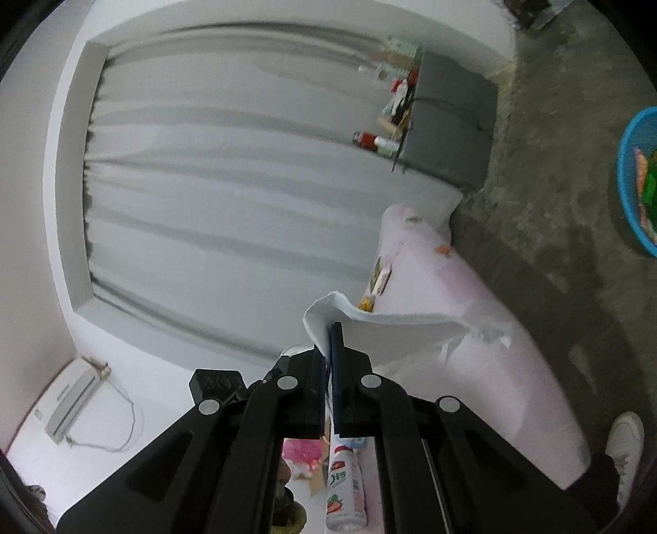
Please report the distance between the lens and the point at (259, 275). (in centimetres)
131.5 cm.
What depth would a depth sensor at the camera report for the point at (253, 372)? (in centimetres)
148.9 cm.
Find which of the point at (341, 218) and the point at (278, 392) lies farther from the camera.
The point at (341, 218).
The point at (193, 101) is how far from the camera? (in centimetres)
99.1 cm.
what is distance of the point at (293, 130) to the camera
(in centimetres)
106.0 cm.
